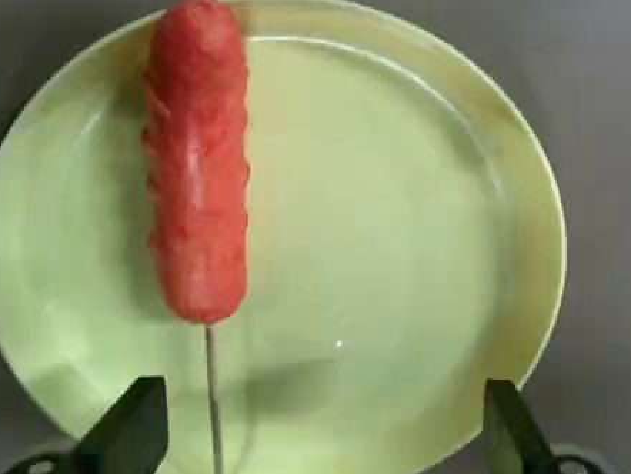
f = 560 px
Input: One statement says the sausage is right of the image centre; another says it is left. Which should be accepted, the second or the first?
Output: the second
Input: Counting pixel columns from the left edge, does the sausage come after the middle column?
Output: no
